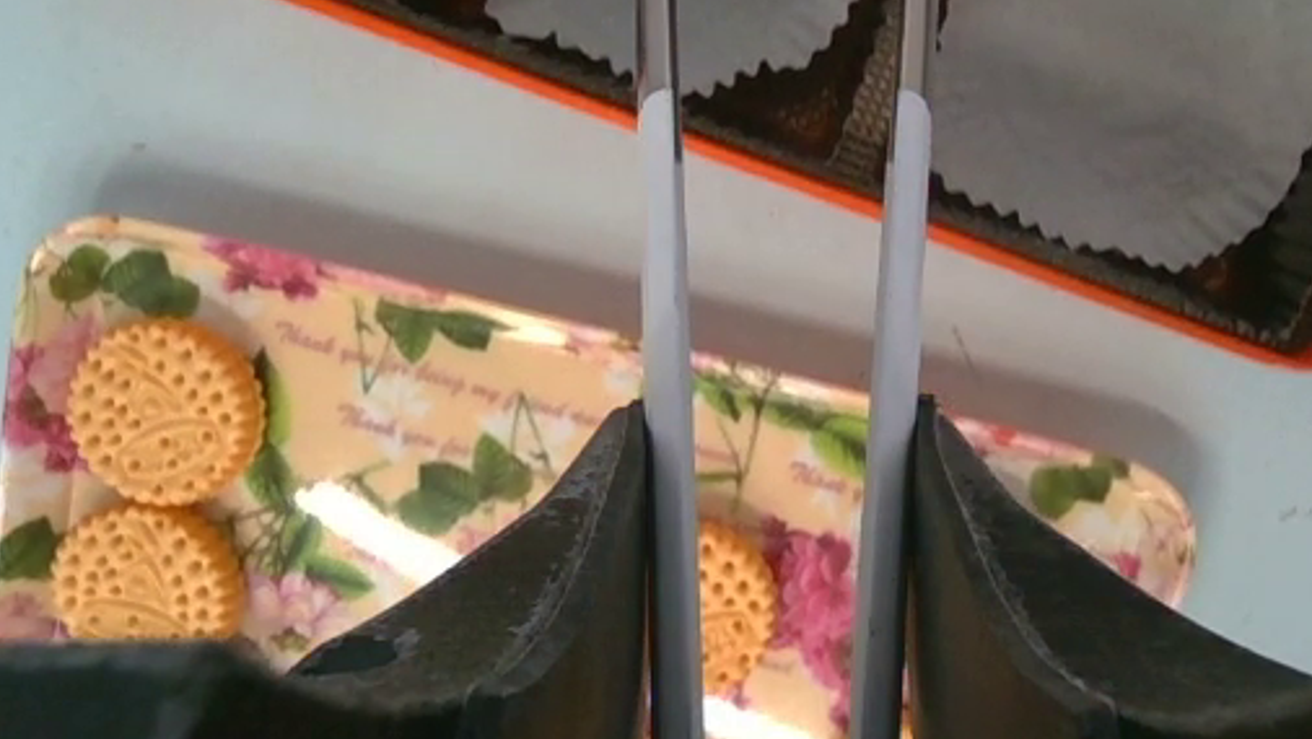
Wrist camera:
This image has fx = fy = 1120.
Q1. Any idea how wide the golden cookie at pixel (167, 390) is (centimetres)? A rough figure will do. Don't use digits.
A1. Five centimetres.

